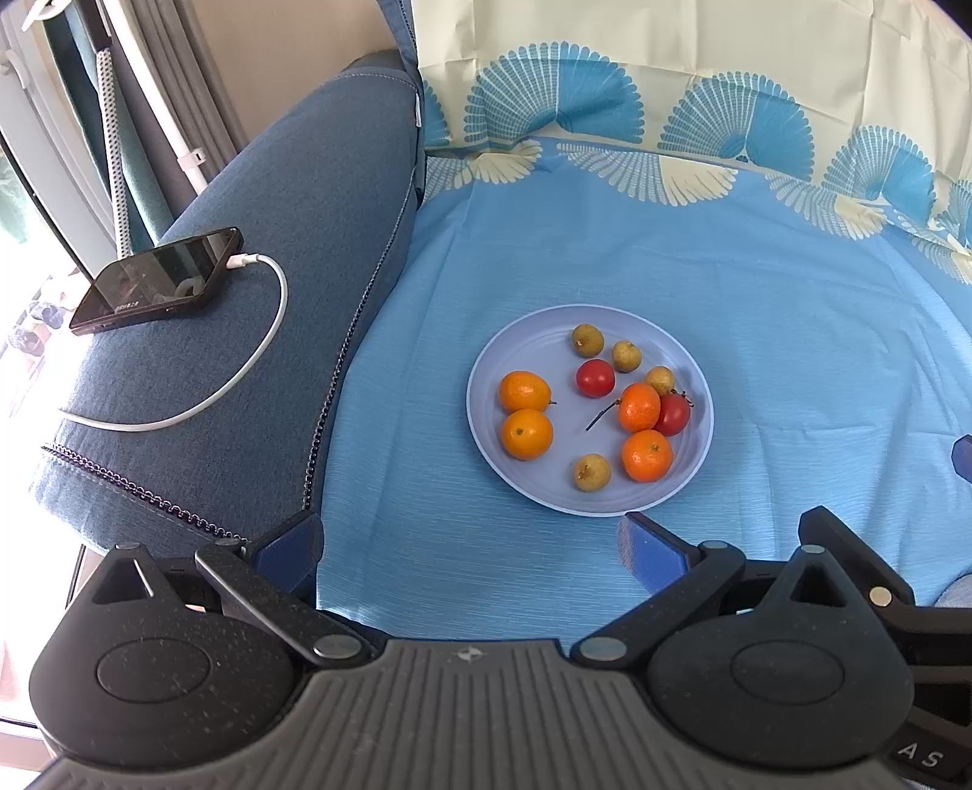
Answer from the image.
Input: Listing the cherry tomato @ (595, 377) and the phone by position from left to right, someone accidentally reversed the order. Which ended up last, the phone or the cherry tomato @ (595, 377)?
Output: The phone
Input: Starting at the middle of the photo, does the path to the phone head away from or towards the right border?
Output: Away from
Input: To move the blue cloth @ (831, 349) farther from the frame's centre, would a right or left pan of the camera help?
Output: Left
